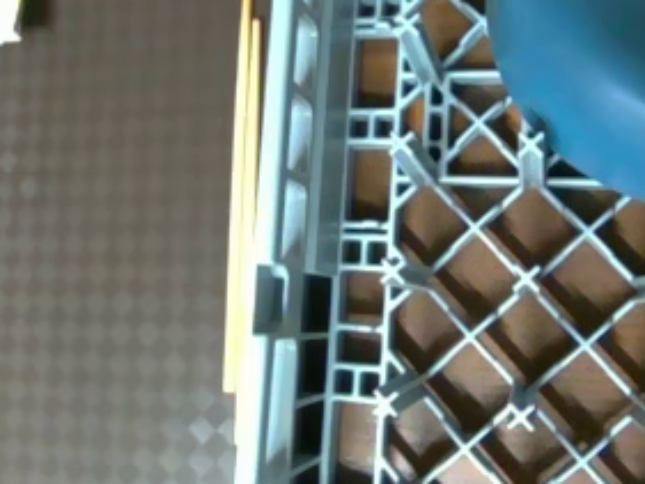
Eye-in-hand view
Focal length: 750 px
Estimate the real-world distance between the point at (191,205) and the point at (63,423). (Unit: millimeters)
Best guess: 150 millimeters.

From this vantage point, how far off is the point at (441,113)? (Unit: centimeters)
Close to 38.4 centimeters.

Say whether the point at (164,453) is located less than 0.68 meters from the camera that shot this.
yes

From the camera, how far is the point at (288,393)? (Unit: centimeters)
Depth: 33.6 centimeters.

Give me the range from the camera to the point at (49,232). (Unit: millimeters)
Its depth is about 459 millimeters.

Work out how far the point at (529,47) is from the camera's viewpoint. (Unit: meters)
Its depth is about 0.293 meters.

